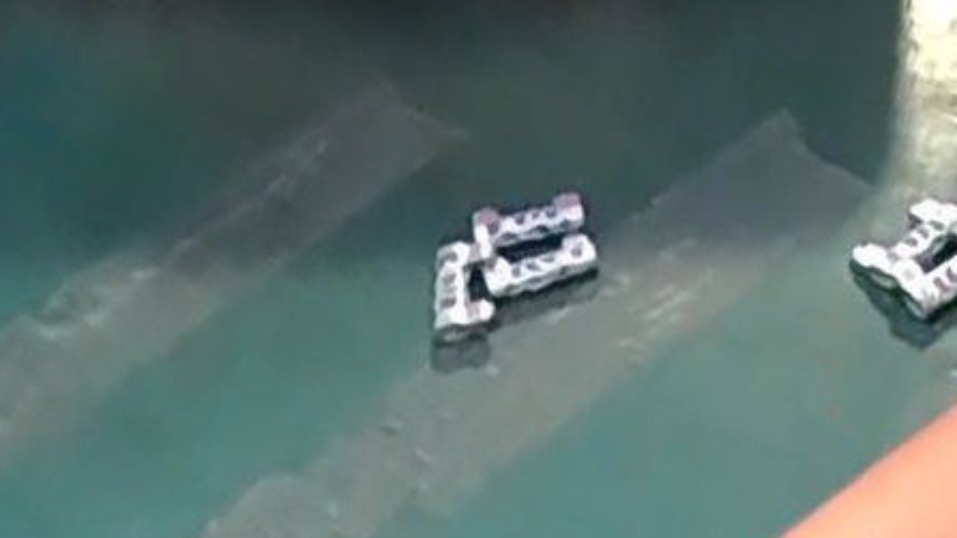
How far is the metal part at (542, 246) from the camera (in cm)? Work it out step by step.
Opposite edges: (476, 261), (590, 235)
Real size ≈ 3.1 cm
Size in pixels = √((590 - 476)² + (261 - 235)²) = 117 px
Focal length ≈ 1640 px
Depth = focal length · real size / size in pixels = 1640 · 3.1 / 117 = 43.5 cm
